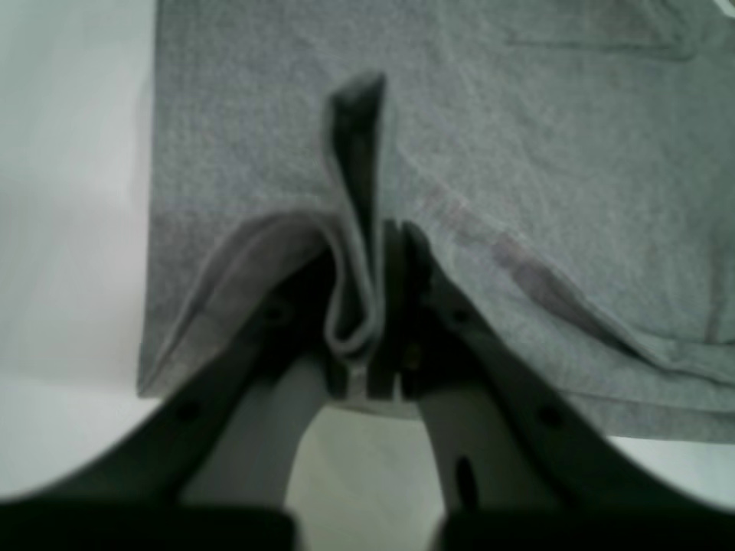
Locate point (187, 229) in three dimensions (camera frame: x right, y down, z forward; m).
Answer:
(-0.090, -0.023, 0.209)

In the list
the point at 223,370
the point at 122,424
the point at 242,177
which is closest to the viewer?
the point at 223,370

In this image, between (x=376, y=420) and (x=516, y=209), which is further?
(x=516, y=209)

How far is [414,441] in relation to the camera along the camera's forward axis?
18.9 centimetres

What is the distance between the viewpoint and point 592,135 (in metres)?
0.32

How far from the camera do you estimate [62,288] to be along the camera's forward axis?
18.5cm

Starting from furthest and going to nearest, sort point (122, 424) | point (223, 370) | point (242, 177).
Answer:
point (242, 177) → point (122, 424) → point (223, 370)

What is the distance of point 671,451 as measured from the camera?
25.4 cm

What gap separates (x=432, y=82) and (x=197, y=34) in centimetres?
15.8

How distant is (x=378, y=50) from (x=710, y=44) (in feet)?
1.17

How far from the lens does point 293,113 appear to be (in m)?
0.26

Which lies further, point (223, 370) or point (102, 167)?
point (102, 167)

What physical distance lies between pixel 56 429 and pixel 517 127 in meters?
0.32

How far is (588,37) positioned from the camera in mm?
355

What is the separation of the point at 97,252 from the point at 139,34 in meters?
0.15

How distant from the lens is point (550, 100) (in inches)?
12.77

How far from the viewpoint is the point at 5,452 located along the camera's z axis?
154mm

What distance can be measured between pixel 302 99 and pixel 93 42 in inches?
4.87

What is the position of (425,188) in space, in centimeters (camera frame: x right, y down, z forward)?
(3.4, -5.0, 24.2)

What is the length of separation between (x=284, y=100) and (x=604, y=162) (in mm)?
241

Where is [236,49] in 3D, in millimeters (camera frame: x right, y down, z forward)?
(-83, -144, 265)

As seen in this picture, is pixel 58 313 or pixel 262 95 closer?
pixel 58 313

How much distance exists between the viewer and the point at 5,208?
0.638 ft
